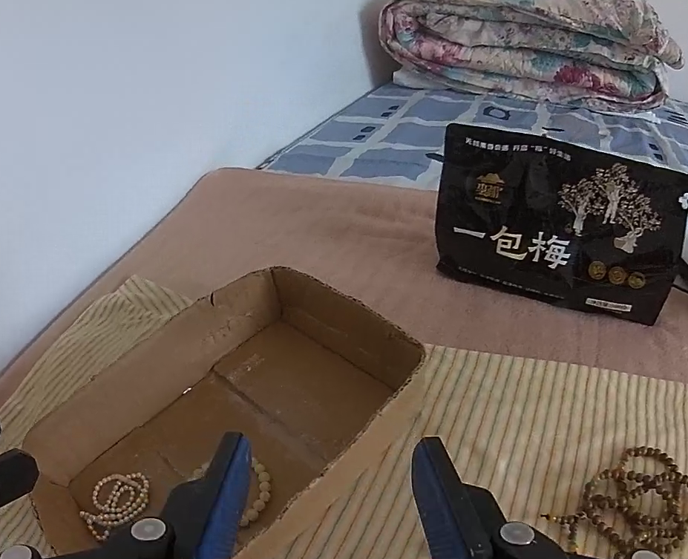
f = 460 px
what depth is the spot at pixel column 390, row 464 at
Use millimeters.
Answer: Approx. 291 mm
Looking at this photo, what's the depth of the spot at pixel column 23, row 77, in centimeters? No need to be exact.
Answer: Approx. 37 cm
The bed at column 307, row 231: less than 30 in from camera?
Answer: Yes
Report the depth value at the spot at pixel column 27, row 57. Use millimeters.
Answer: Approx. 363 mm
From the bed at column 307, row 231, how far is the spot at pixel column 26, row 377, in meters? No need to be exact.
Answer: Approx. 0.36 m
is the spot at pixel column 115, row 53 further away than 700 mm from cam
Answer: No
